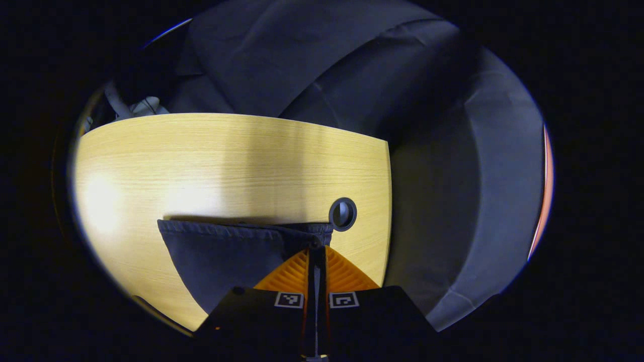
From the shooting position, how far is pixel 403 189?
273 millimetres

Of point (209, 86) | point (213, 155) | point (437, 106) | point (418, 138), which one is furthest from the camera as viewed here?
point (209, 86)

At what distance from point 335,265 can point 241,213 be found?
12.3 cm

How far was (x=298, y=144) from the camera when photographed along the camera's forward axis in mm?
213

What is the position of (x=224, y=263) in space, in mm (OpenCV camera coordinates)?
(-99, 93, 126)

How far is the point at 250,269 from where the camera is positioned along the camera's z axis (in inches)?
5.50

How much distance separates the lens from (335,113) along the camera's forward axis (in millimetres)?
425

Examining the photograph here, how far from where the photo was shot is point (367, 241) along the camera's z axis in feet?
0.922

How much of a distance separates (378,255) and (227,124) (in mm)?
376

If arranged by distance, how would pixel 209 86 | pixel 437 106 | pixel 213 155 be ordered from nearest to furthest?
pixel 213 155 → pixel 437 106 → pixel 209 86

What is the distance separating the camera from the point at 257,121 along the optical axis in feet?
0.595

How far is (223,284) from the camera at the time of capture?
0.119 meters

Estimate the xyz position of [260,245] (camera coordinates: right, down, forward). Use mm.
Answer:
(-64, 73, 151)

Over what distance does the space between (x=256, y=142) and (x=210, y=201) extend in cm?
9.8

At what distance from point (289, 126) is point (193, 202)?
0.542 feet

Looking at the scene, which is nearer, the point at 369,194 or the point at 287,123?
the point at 287,123

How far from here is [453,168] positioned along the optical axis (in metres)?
0.170

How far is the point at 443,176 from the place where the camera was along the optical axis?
189 millimetres

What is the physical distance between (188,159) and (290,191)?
136mm

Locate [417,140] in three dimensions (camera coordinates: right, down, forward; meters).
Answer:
(0.170, -0.089, 0.236)

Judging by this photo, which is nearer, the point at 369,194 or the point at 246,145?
the point at 246,145

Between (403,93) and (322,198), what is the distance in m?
0.289

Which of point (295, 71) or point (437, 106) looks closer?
point (437, 106)
